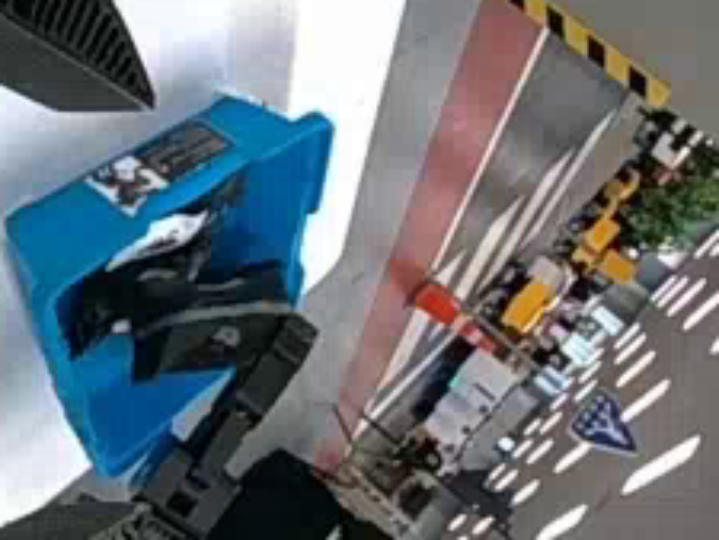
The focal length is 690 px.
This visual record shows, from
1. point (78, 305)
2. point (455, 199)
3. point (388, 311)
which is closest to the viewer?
point (78, 305)

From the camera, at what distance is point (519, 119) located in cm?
428.3

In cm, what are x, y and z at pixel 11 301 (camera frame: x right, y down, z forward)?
(-22.9, 2.2, 47.0)

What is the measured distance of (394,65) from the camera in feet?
8.484

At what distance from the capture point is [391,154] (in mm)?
3128

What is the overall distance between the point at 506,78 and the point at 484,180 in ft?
3.545

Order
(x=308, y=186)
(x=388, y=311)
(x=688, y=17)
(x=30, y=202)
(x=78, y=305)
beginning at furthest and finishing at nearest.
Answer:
(x=388, y=311)
(x=688, y=17)
(x=308, y=186)
(x=78, y=305)
(x=30, y=202)

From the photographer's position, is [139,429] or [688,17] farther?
[688,17]

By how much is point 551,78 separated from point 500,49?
110.5 centimetres

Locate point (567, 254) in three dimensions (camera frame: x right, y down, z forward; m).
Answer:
(2.904, -0.221, 9.508)

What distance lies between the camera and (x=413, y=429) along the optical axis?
8.194m

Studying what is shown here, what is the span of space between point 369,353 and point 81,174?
4.839 metres

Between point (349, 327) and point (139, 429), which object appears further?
point (349, 327)

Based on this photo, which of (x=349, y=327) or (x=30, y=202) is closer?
(x=30, y=202)

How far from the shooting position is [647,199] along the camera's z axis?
10002mm

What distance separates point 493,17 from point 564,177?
4.027 metres

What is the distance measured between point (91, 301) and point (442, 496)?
319.66 inches

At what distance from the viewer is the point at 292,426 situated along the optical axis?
493.4 centimetres

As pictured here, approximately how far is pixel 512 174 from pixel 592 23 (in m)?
2.649

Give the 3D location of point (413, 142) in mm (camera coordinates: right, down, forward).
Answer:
(257, -590, 3234)

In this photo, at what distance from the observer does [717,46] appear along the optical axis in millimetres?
2190

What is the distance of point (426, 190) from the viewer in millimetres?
3800

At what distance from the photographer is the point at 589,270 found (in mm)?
9522
